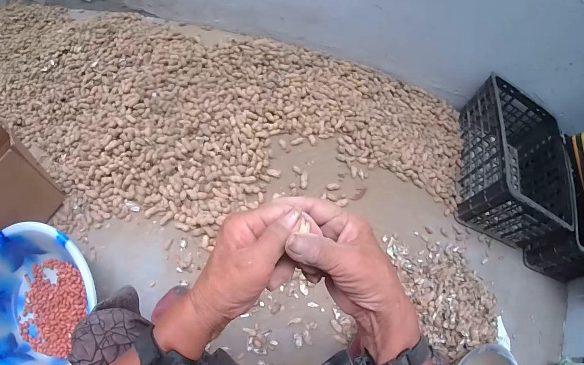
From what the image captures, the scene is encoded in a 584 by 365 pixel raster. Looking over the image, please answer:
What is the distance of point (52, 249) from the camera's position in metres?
0.57

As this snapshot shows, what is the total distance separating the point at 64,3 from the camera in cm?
93.9

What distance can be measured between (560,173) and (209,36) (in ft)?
3.89

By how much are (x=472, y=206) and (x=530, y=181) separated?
0.36 meters

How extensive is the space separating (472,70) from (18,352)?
1465 millimetres

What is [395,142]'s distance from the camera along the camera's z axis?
90.6cm

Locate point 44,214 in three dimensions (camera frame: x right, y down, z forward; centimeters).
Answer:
(-59.9, 7.1, 60.5)

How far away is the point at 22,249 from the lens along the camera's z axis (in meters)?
0.56

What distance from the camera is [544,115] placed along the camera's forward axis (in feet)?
2.60

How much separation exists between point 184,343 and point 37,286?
63.5 centimetres

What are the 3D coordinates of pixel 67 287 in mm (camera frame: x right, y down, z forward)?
(-511, 237, 572)

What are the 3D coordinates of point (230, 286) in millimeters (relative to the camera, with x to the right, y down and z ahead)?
(-44, 76, 224)

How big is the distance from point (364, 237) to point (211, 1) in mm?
964

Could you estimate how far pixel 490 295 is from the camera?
75.3 cm

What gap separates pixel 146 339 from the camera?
21.6cm

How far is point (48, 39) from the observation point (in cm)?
79.8

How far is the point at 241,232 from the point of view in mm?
245
